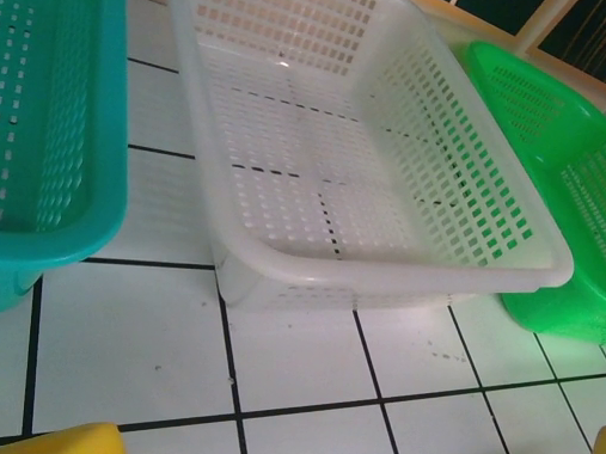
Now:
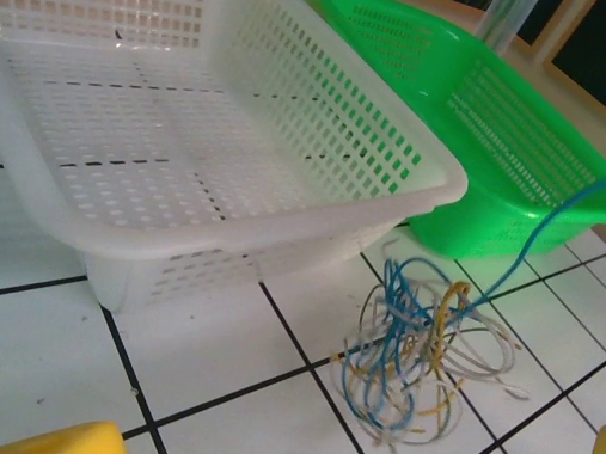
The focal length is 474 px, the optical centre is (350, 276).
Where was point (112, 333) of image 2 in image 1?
[223, 323]
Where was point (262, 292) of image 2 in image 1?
[353, 319]
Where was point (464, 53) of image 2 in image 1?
[591, 130]
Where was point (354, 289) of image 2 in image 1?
[435, 337]
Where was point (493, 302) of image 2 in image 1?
[561, 385]
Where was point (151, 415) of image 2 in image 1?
[239, 406]
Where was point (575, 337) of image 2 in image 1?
out of view
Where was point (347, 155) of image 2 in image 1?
[460, 211]
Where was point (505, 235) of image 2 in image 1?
[591, 324]
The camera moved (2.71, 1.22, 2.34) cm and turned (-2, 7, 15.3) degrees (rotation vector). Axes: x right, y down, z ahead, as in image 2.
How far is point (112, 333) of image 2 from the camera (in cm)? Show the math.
In image 1: (223, 323)
Lens distortion: small
Without the rotation = (223, 323) rotated by (2, -7, -15.3) degrees = (176, 349)
Shift in x = 176 - 112 = 64 px
Pixels from centre = 176 - 350 = -174 px
Depth = (focal length * move right - pixels from centre * move ahead) / shift = (474 * 2.71 - (-174) * 2.34) / 64 = (1284.54 - (-407.16)) / 64 = 1691.7 / 64 = 26.4 cm
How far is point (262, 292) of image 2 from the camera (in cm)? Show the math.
In image 1: (353, 319)
Lens distortion: small
Without the rotation = (353, 319) rotated by (2, -7, -15.3) degrees = (305, 308)
Shift in x = 305 - 262 = 43 px
Pixels from centre = 305 - 350 = -45 px
Depth = (focal length * move right - pixels from centre * move ahead) / shift = (474 * 2.71 - (-45) * 2.34) / 43 = (1284.54 - (-105.3)) / 43 = 1389.84 / 43 = 32.3 cm
